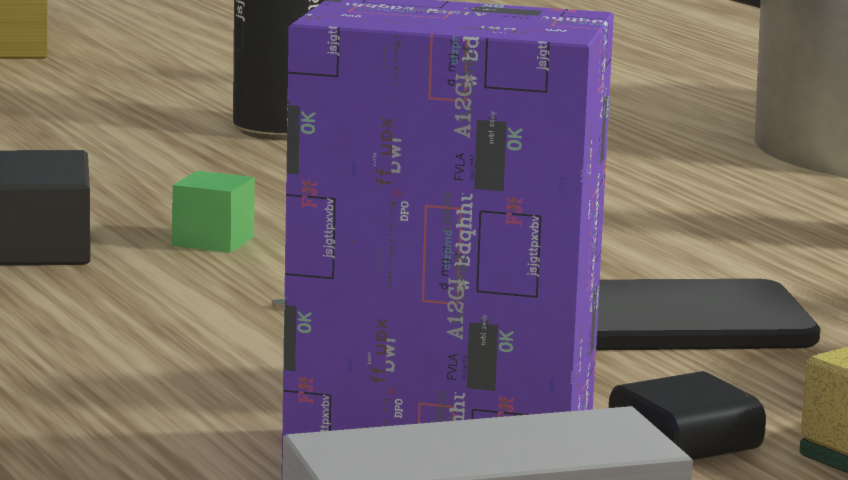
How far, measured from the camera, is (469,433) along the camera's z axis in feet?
2.341

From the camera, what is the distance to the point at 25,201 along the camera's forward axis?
106.2cm

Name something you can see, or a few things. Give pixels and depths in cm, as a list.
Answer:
- block [213, 211]: 109.8 cm

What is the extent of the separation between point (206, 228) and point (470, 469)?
43.6cm

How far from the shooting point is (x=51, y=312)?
1008mm

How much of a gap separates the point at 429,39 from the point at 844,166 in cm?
54.3

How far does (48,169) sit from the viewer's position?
3.568 ft

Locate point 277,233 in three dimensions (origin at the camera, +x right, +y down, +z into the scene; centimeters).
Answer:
(-6.9, -0.3, 113.4)

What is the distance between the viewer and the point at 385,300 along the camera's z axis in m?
0.801

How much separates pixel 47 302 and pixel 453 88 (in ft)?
1.003

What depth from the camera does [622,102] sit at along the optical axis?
143.0 centimetres

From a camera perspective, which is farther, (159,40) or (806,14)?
(159,40)

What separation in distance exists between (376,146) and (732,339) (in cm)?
25.4

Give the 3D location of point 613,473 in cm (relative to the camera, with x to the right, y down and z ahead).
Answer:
(5.5, 6.7, 69.4)

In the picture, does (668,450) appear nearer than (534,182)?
Yes

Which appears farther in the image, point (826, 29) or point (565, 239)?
point (826, 29)

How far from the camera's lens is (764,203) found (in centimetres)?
121.5

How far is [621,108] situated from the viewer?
1.414m
